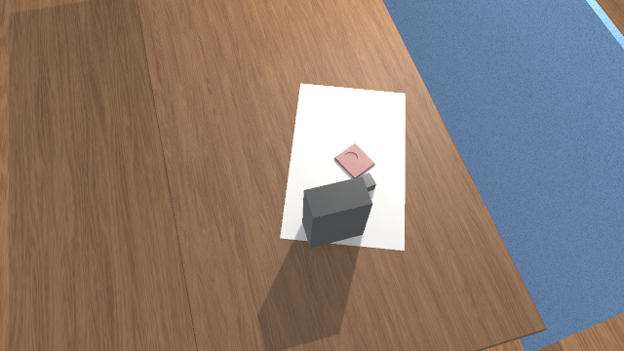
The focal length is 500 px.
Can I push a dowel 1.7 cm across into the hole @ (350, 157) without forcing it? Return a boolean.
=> true
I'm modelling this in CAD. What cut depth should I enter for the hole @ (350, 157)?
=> 0.3 cm
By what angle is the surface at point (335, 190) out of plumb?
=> 90 degrees
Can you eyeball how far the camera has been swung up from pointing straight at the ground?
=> 29 degrees
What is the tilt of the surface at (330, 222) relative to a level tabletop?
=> 90 degrees
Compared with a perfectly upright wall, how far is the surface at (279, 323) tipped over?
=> 90 degrees
